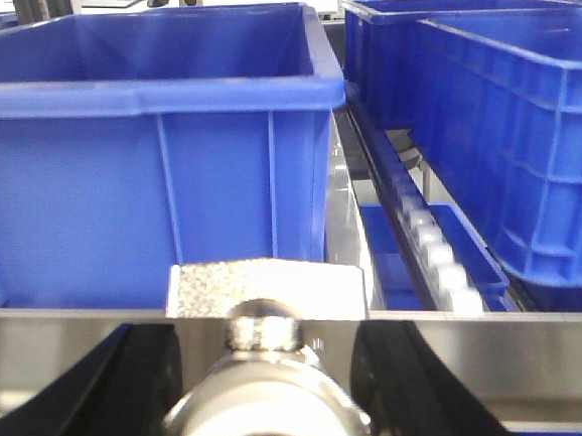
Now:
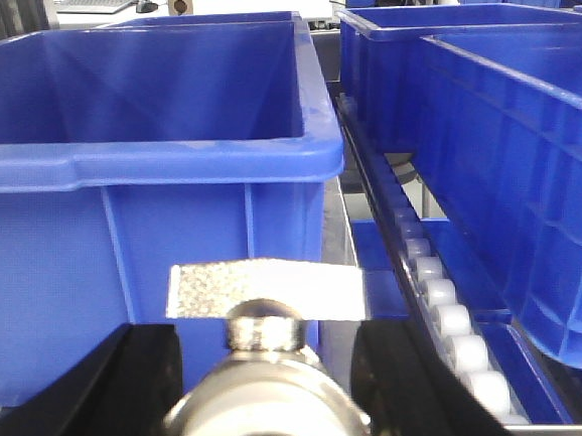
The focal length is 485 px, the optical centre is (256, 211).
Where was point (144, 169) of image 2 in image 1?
[191, 99]
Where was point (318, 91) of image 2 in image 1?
[326, 49]
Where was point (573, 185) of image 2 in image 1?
[535, 129]
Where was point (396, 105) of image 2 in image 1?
[395, 84]
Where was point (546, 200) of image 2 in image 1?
[515, 145]
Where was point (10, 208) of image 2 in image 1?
[83, 134]
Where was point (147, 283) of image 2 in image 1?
[187, 199]
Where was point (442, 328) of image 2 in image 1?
[429, 261]
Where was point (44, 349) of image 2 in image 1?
[101, 258]
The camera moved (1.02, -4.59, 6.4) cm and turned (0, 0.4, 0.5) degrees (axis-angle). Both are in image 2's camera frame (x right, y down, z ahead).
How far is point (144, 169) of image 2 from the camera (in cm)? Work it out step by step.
Match in image 1: (191, 99)
Lens distortion: small
Corrected for the turn = (191, 99) rotated by (0, -0.4, -0.5) degrees = (187, 99)
Disparity in y = 99 − 169 = -70 px
Pixels from centre = 99 − 211 = -112 px
Depth = (focal length × move down − pixels from centre × move ahead) ÷ disparity = (485 × (-4.59) − (-112) × 6.4) ÷ (-70) = (-2226.15 − (-716.8)) ÷ (-70) = -1509.35 ÷ (-70) = 21.6 cm
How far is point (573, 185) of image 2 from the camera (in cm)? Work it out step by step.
Match in image 1: (535, 129)
Lens distortion: small
Corrected for the turn = (535, 129) rotated by (0, -0.4, -0.5) degrees = (530, 127)
Disparity in y = 127 − 185 = -58 px
Pixels from centre = 127 − 211 = -84 px
Depth = (focal length × move down − pixels from centre × move ahead) ÷ disparity = (485 × (-4.59) − (-84) × 6.4) ÷ (-58) = (-2226.15 − (-537.6)) ÷ (-58) = -1688.55 ÷ (-58) = 29.1 cm
